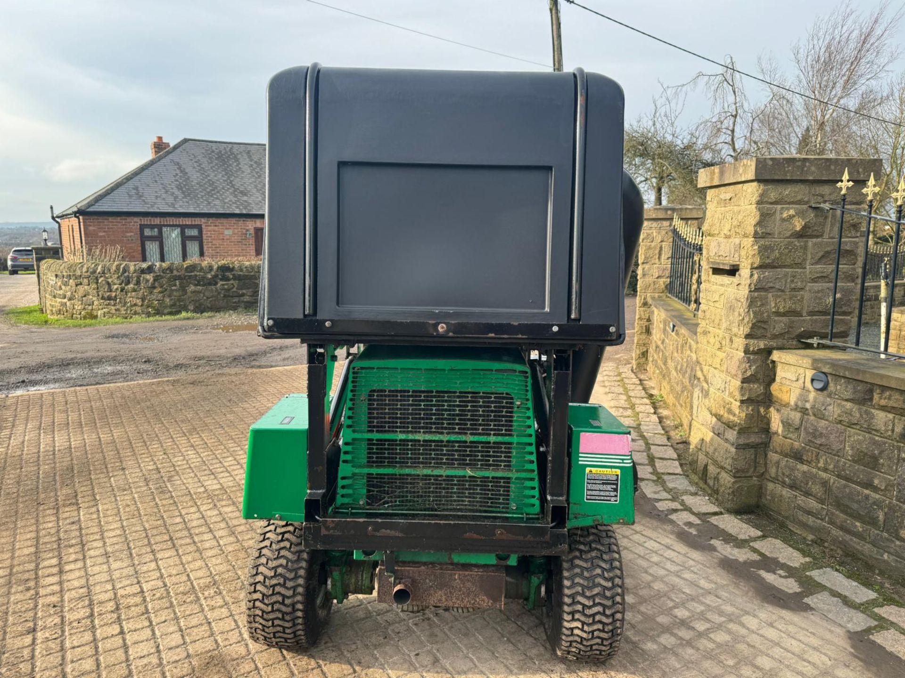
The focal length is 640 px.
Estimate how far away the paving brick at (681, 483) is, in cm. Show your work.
Edges: (663, 477), (696, 490)
Actual size: about 30.7 cm
Apparent size = sqrt((696 - 663)^2 + (490 - 477)^2) = 35 px
Distance = focal length * actual size / apparent size = 640 * 30.7 / 35 = 561.4 cm
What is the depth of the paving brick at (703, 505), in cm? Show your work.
Edges: (685, 503), (721, 509)
Actual size: about 29.3 cm
Apparent size = sqrt((721 - 685)^2 + (509 - 503)^2) = 36 px
Distance = focal length * actual size / apparent size = 640 * 29.3 / 36 = 520.9 cm
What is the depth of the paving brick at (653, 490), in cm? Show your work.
Edges: (640, 483), (670, 498)
Actual size: about 29.1 cm
Apparent size = sqrt((670 - 640)^2 + (498 - 483)^2) = 34 px
Distance = focal length * actual size / apparent size = 640 * 29.1 / 34 = 547.8 cm
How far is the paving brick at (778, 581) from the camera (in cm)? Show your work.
Edges: (759, 570), (799, 592)
Actual size: about 27.8 cm
Apparent size = sqrt((799 - 759)^2 + (592 - 570)^2) = 46 px
Distance = focal length * actual size / apparent size = 640 * 27.8 / 46 = 386.8 cm
